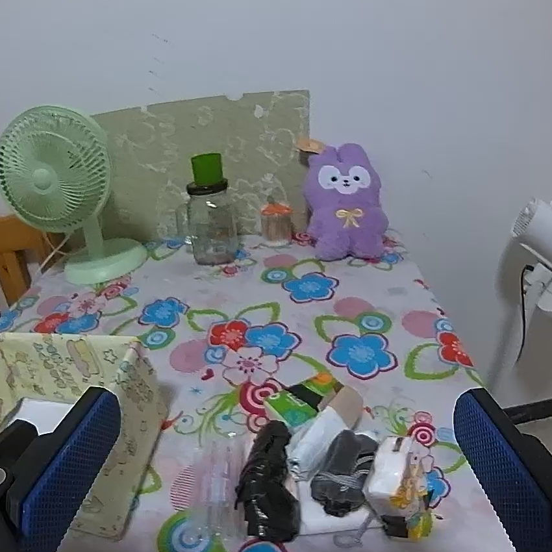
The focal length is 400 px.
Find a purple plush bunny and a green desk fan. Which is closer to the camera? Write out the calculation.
Purple plush bunny: pixel (342, 184), depth ≈ 66.8 cm
Green desk fan: pixel (54, 173), depth ≈ 51.9 cm
Compare the depths: 51.9 < 66.8
Answer: green desk fan
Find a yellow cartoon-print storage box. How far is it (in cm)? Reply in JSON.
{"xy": [6, 366], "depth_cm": 35.2}
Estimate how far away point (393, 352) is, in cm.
44.5
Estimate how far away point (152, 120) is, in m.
0.708
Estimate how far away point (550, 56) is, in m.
0.626
